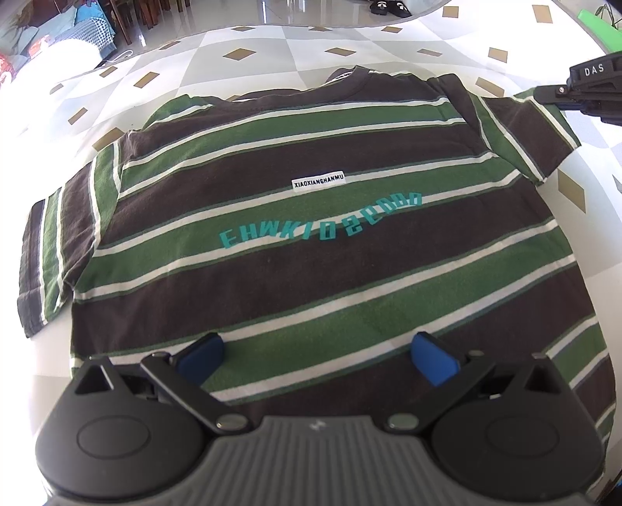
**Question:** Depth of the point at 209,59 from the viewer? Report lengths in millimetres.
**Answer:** 364 millimetres

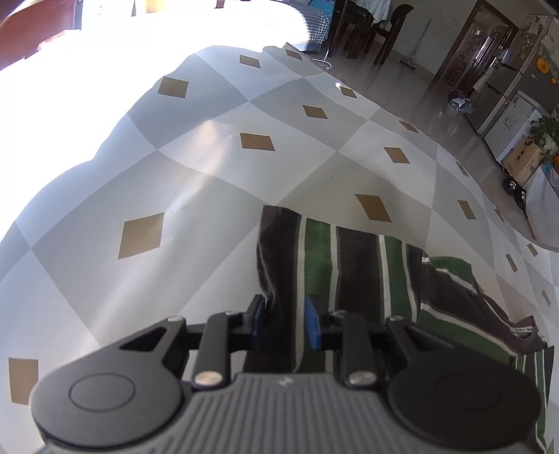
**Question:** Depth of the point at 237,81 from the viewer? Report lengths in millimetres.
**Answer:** 381 millimetres

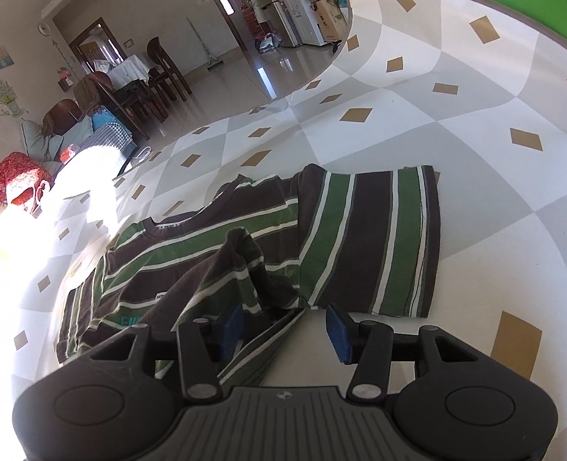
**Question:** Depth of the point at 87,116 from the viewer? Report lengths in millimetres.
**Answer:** 1647 millimetres

